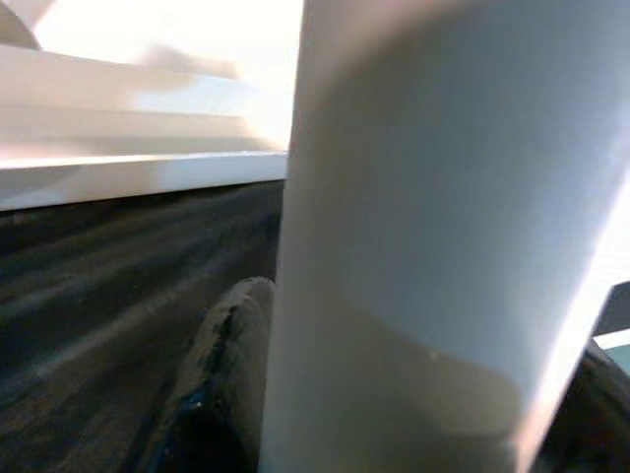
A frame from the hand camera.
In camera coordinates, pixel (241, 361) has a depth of 6.5 centimetres.
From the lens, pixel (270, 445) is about 6.4 centimetres away.
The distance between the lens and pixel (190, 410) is 5.7 centimetres.
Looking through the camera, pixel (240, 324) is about 6.9 centimetres away.
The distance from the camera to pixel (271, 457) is 6.4 centimetres.
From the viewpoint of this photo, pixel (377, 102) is 5.5 centimetres away.
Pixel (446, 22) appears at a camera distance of 5.1 centimetres.
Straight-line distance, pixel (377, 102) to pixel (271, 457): 5.7 centimetres.
